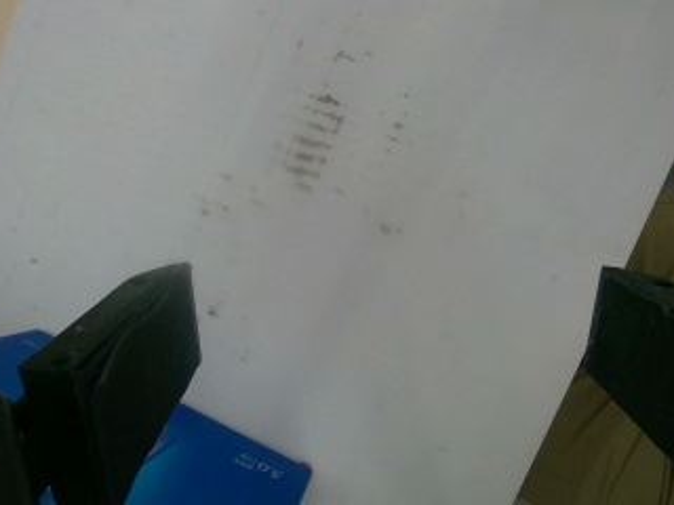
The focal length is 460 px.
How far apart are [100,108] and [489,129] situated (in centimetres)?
29.8

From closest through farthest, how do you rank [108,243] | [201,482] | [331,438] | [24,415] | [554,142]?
1. [24,415]
2. [201,482]
3. [554,142]
4. [331,438]
5. [108,243]

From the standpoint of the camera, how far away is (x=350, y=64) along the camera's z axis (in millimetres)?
335

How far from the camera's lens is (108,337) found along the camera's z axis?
0.07 meters

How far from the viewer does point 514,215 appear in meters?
0.32

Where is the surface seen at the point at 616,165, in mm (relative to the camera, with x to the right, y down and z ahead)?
(193, -61, 311)

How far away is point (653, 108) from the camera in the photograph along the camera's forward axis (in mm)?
308

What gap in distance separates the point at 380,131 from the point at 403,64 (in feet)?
0.17

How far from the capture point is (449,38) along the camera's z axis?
0.33 meters

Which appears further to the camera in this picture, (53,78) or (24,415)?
(53,78)

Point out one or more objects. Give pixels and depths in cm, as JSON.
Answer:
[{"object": "blue box", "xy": [215, 468], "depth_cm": 29.2}]

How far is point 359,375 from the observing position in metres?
0.34

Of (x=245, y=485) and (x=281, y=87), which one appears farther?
(x=281, y=87)

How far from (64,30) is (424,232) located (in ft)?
1.07

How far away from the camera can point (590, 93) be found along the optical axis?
313 millimetres

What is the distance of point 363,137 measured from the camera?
334mm

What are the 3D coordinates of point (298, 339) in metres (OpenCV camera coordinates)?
(-0.029, 0.065, 0.341)

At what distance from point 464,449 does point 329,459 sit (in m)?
0.10
